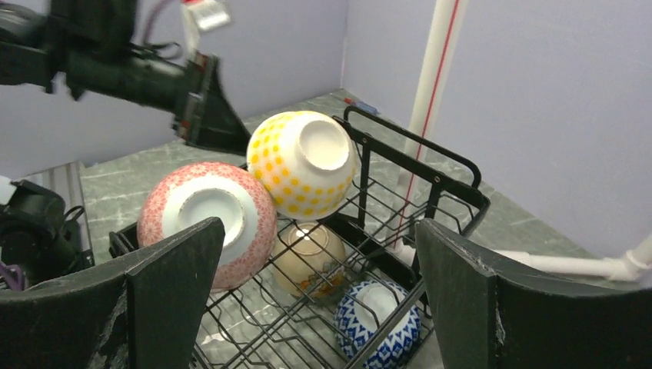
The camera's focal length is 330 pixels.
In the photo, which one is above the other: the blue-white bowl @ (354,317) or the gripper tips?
the gripper tips
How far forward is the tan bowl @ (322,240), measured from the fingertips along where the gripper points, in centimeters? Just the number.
16.0
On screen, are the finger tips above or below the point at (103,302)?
above
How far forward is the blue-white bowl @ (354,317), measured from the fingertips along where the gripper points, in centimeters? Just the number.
5.6
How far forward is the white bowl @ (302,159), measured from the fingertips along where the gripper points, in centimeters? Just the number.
13.0
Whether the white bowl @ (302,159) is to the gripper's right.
no
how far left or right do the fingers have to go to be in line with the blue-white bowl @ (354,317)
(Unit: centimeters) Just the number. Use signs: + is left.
-3.2
